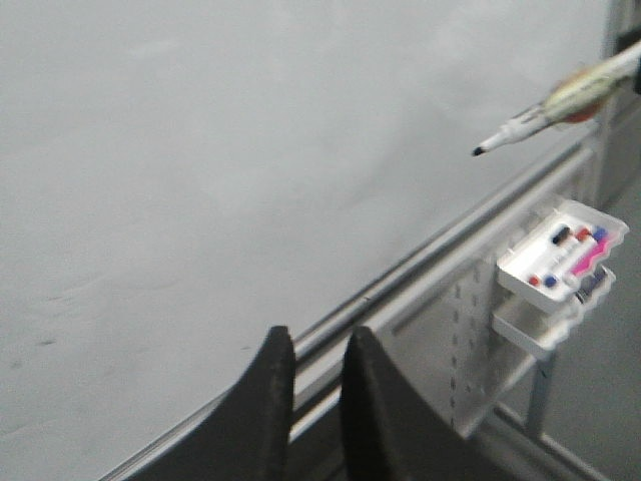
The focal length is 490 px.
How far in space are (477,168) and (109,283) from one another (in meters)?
0.37

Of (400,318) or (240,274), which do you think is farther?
(400,318)

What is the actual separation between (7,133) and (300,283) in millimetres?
223

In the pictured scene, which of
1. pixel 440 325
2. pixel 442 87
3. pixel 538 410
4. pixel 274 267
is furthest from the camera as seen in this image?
pixel 538 410

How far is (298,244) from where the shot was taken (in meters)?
0.36

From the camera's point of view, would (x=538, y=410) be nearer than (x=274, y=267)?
No

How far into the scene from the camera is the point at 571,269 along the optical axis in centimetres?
64.1

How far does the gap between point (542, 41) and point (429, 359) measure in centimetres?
37.3

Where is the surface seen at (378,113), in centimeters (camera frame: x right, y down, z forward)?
(4.3, -8.0, 37.0)

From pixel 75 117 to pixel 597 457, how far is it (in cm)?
129.3

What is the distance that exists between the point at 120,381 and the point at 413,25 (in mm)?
311

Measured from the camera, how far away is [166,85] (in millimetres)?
256

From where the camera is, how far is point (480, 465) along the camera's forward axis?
0.07m

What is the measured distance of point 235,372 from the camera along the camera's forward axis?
0.37 metres

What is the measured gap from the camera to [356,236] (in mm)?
409

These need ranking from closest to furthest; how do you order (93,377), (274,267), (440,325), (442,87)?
(93,377)
(274,267)
(442,87)
(440,325)

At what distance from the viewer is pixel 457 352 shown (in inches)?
25.72

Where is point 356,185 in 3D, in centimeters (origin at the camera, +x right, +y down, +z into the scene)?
(2.7, -2.7, 38.4)

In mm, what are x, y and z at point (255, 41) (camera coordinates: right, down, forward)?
(-37, -101, 280)

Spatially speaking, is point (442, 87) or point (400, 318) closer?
point (442, 87)

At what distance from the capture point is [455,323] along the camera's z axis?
2.023 ft

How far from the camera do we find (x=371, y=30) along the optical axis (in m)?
0.33

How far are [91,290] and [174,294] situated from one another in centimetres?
5.1
